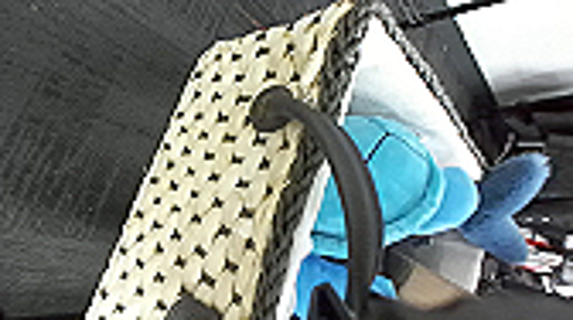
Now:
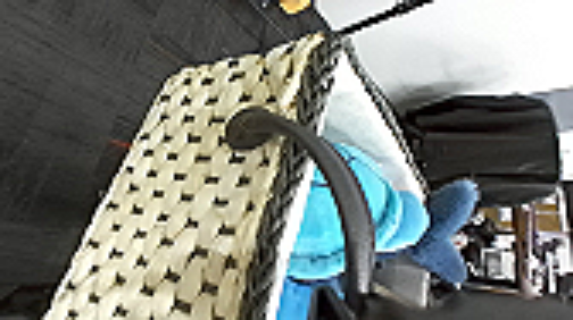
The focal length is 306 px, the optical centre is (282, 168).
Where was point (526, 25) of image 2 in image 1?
out of view
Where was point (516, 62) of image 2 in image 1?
out of view
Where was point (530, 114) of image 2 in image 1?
out of view
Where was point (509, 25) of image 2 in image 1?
out of view
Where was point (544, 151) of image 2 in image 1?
out of view
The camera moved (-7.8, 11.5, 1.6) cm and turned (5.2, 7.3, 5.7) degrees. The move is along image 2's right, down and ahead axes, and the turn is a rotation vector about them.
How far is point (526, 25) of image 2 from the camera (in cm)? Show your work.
In image 1: out of view, so can't triangulate
Depth by eye ≈ 126.8 cm
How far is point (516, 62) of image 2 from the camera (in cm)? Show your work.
In image 1: out of view, so can't triangulate
Depth by eye ≈ 144.9 cm
